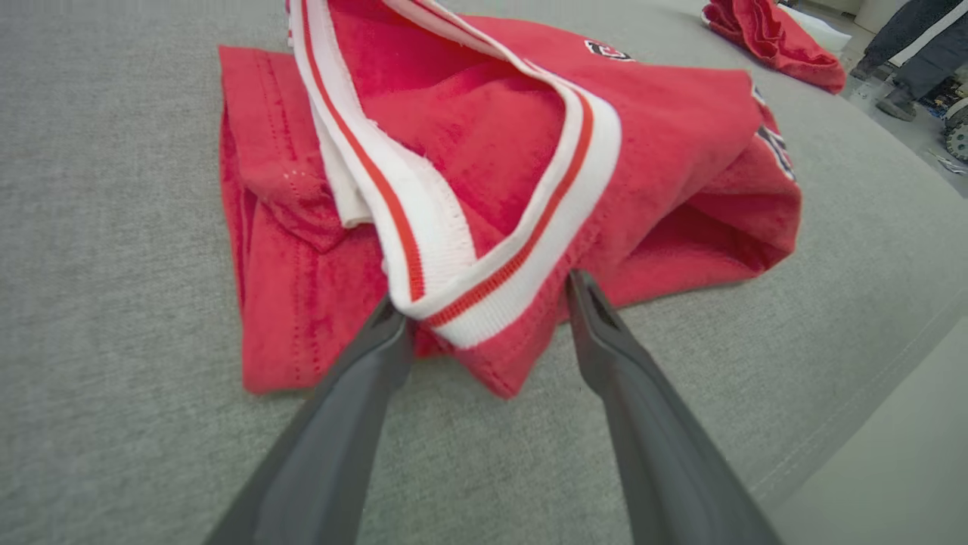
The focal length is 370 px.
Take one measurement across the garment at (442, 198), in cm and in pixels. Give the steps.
Physical size ~ 21.1 cm
Endpoints: (223, 194), (800, 205)
Apparent size = sqrt((800 - 223)**2 + (205 - 194)**2) = 577 px
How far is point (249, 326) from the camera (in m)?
0.102
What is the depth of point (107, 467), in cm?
8.2
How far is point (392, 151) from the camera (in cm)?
12.0
